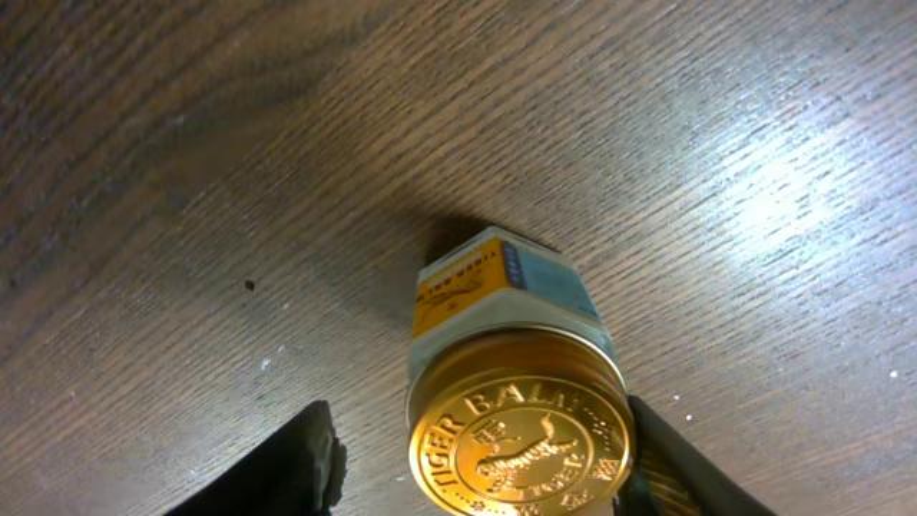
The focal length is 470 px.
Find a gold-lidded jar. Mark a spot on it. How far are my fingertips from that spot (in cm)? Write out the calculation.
Where the fingertips would meet: at (453, 427), depth ≈ 9.5 cm
Gold-lidded jar: at (520, 420), depth ≈ 7.2 cm
Forward = object depth - fingertip depth = 7.2 - 9.5 = -2.3 cm
Right of the fingertips ≈ 1.1 cm
Down from the fingertips ≈ -0.9 cm
Total distance = sqrt(forward^2 + right^2 + down^2) = sqrt((-2.3)^2 + 1.1^2 + (-0.9)^2) = 2.7 cm
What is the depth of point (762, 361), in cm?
13.3
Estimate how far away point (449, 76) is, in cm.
9.8
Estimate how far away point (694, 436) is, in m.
0.15
